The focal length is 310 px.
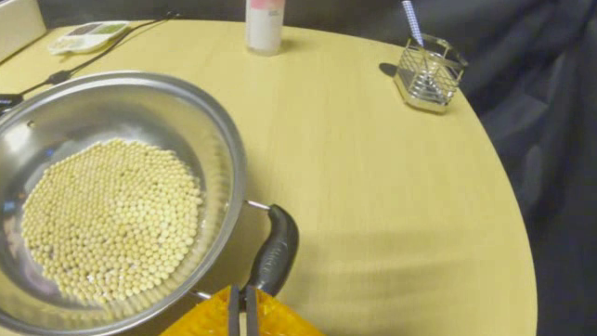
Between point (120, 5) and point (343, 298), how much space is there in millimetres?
803

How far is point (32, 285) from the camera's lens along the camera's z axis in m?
0.15

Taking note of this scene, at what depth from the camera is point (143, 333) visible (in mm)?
162

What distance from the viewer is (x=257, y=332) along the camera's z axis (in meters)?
0.10

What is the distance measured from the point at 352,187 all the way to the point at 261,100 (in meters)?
0.18

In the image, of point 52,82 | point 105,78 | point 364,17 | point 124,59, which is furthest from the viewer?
point 364,17

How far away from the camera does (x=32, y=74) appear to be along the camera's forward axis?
14.33 inches

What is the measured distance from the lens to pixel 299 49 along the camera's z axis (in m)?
0.50

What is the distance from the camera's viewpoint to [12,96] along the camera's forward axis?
9.33 inches

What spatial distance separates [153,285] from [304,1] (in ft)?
1.99

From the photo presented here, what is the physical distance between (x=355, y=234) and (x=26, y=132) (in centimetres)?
34.7

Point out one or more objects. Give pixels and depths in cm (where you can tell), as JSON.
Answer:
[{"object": "wire holder", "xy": [430, 72]}, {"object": "bottle", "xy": [265, 6], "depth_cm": 39.1}, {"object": "yellow table", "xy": [391, 200], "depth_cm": 28.6}]

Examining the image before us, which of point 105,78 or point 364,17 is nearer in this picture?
point 105,78

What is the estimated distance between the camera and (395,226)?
10.42 inches

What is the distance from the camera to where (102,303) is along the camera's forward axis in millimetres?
158

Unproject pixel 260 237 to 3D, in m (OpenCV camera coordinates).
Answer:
(-0.030, 0.064, 0.237)

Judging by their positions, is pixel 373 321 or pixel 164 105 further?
pixel 164 105

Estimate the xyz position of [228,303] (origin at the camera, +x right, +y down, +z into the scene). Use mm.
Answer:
(-28, 67, 116)
